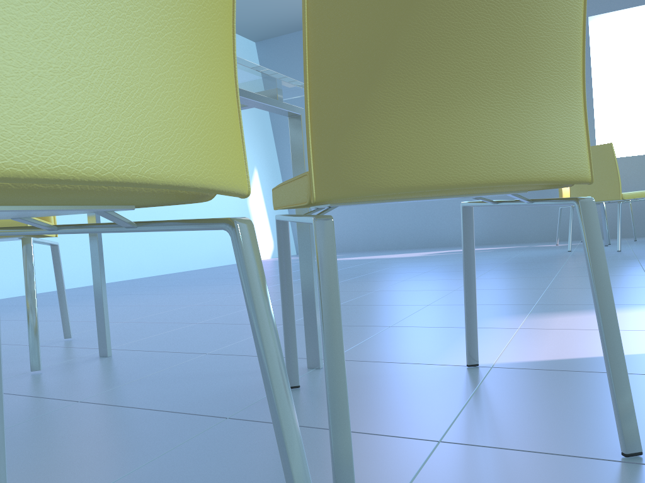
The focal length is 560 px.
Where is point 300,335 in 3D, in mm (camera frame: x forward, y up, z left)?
(1572, -265, 61)

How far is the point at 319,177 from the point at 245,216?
5089mm

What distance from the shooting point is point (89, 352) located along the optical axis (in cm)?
155

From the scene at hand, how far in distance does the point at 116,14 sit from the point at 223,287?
9.41ft

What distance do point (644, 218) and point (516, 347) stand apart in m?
4.31

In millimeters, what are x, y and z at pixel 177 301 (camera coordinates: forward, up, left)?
(2627, -283, 683)

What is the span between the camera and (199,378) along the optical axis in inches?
46.4

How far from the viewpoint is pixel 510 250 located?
4424 millimetres

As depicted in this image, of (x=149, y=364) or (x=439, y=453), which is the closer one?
(x=439, y=453)

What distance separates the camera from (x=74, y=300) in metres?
3.05

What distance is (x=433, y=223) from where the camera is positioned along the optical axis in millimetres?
5675

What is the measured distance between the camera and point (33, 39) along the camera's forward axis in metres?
0.27

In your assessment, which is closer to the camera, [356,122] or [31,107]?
[31,107]

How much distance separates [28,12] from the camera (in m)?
0.27

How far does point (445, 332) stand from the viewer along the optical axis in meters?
1.47

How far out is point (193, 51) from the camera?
39 cm

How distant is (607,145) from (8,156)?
3.90 meters

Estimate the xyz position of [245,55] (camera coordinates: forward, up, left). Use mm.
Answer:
(6270, 2089, 859)

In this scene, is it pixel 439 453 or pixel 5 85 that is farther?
pixel 439 453

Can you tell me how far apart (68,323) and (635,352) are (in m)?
1.58

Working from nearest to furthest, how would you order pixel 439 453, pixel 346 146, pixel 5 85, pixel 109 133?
pixel 5 85, pixel 109 133, pixel 346 146, pixel 439 453

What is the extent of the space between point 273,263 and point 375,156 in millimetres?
4408

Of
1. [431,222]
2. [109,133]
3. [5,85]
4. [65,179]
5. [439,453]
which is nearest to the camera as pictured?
[5,85]
